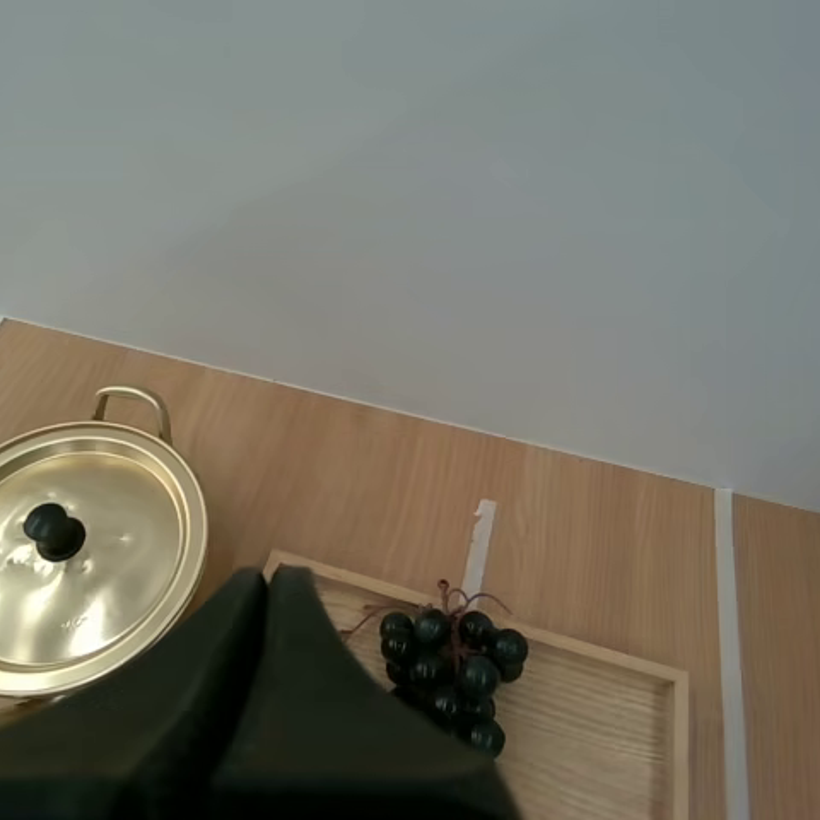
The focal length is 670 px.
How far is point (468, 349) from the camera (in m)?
0.45
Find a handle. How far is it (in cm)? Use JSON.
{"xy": [105, 393], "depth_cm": 42.9}
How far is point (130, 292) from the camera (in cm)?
51.4
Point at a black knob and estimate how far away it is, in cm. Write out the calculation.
Pixel: (58, 533)
Endpoints: (32, 510), (74, 553)
Size in pixels = sqrt((74 - 32)^2 + (553 - 510)^2) = 60 px
True size ≈ 3.3 cm
Distance from the camera = focal length * true size / size in pixels = 670 * 3.3 / 60 = 36.9 cm
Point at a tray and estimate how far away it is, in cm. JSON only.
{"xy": [593, 716], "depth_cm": 38.2}
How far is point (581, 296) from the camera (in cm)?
38.8
